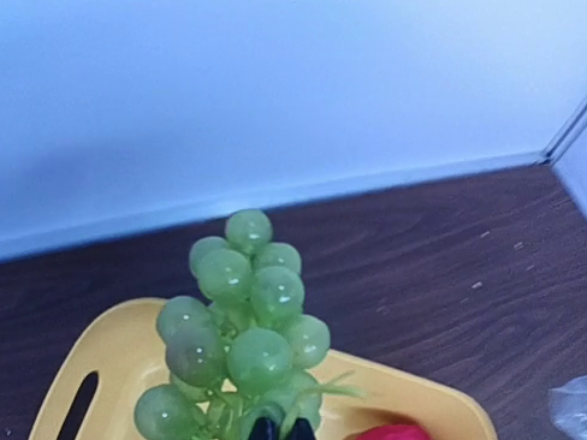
farthest of the surface at (452,184) and the surface at (147,69) = surface at (452,184)
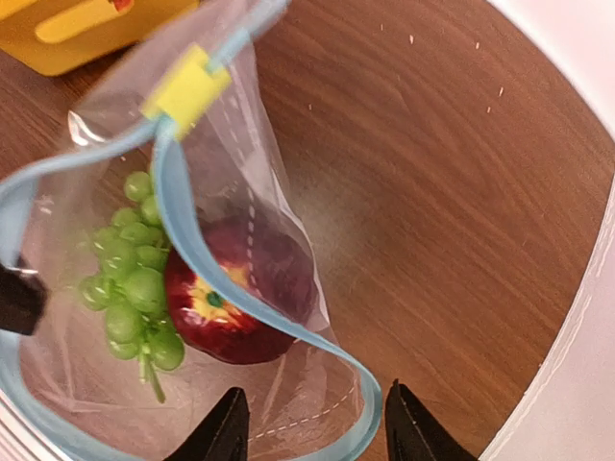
farthest of the surface at (592,195) and the surface at (282,192) = surface at (592,195)
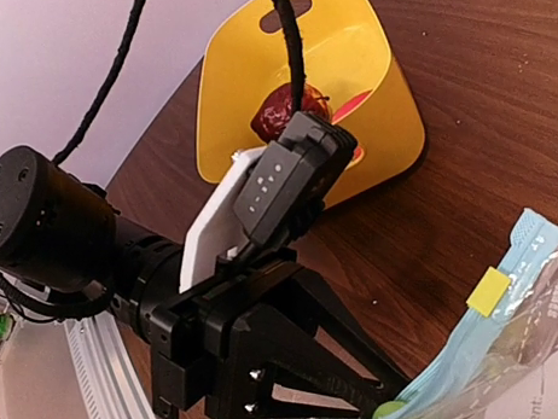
farthest of the surface at (377,59) and the surface at (160,215) = surface at (160,215)
